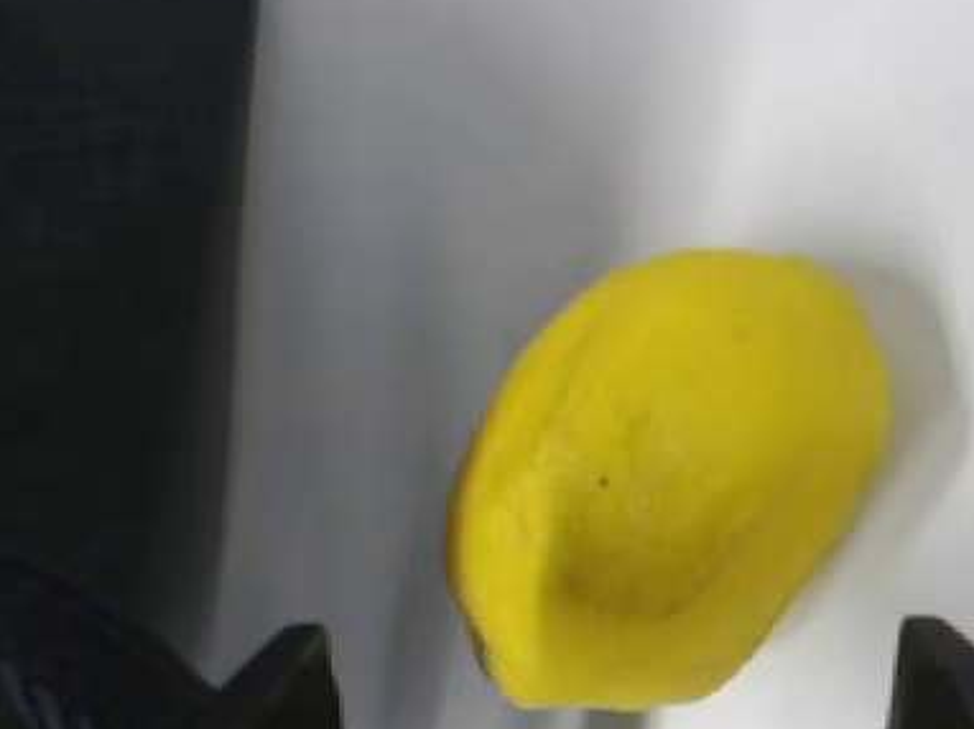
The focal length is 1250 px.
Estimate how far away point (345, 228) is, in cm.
22.0
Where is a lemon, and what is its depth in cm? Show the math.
Pixel: (669, 477)
Opposite edges: (497, 686), (819, 268)
Span in the image = sqrt((819 - 497)**2 + (686 - 268)**2) = 528 px
Physical span ~ 6.5 cm
Depth = focal length * physical span / span in the image = 1250 * 6.5 / 528 = 15.4 cm
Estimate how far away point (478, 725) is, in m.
0.214
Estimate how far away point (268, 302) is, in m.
0.226
